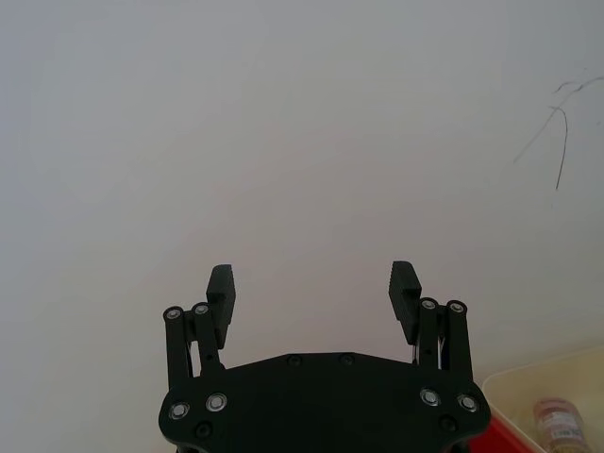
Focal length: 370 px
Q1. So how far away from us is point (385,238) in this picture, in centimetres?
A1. 43.5

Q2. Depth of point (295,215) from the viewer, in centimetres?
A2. 40.1

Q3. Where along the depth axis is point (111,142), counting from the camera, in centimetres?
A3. 34.4

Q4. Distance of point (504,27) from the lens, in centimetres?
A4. 40.6

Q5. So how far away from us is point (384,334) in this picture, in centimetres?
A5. 46.2

